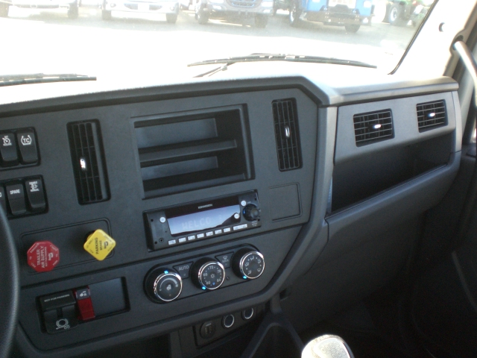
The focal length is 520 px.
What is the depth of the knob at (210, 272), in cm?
81.5
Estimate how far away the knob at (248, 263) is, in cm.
84.3
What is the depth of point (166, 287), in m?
0.775
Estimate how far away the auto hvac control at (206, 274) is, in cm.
81.5
